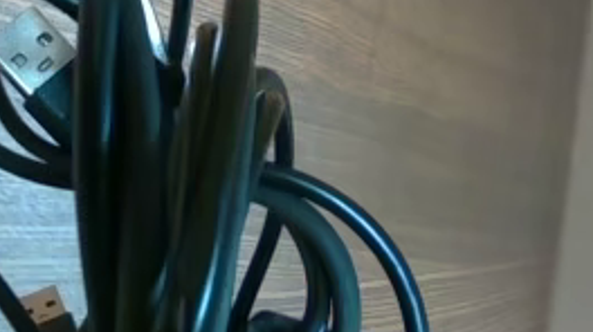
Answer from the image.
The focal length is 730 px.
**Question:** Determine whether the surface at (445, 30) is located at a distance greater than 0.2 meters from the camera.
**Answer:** Yes.

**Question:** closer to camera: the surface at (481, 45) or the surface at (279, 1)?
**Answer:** The surface at (279, 1).

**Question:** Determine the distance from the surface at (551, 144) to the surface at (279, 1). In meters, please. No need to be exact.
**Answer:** About 0.48 meters.

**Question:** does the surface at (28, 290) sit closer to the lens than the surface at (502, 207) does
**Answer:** Yes.

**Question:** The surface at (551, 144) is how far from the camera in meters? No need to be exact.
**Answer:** About 0.78 meters.

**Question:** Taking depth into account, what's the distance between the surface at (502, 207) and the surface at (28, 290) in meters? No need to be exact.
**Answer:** About 0.50 meters.

